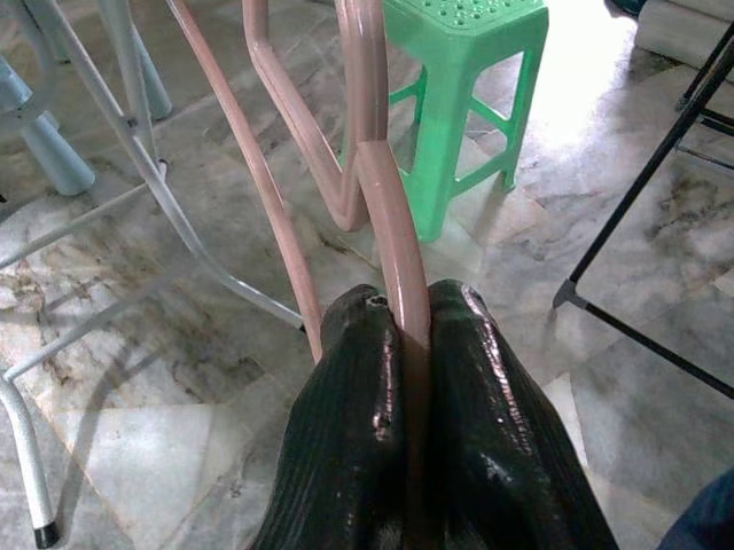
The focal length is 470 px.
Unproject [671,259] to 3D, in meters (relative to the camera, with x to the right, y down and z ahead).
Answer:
(0.656, -0.023, 1.009)

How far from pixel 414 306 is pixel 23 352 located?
3.273 ft

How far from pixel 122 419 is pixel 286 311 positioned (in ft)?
1.067

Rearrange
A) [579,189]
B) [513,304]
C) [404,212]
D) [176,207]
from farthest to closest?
[579,189] → [513,304] → [176,207] → [404,212]

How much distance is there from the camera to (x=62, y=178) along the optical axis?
101.0cm

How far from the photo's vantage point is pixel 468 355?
0.220 ft

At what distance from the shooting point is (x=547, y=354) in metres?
0.868

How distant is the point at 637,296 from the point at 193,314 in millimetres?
889

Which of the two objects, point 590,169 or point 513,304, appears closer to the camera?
point 513,304

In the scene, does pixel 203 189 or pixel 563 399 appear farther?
pixel 203 189

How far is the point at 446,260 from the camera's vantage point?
0.982 m

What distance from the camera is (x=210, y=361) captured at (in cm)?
83.4

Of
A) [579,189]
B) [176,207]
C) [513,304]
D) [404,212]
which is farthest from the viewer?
[579,189]

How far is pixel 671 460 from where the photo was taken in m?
0.772

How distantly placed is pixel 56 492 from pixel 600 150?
1357 millimetres

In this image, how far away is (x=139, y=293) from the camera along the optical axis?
2.937 feet

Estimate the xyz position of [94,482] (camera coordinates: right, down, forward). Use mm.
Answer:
(-431, 333, 721)

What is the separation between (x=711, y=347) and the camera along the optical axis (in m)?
0.891

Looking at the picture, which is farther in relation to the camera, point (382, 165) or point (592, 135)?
point (592, 135)

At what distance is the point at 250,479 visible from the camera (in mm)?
730

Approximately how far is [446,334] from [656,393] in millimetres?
938

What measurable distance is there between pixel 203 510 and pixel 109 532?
0.136m

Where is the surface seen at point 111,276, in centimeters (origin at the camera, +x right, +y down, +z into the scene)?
(-52.0, 1.4, 92.7)
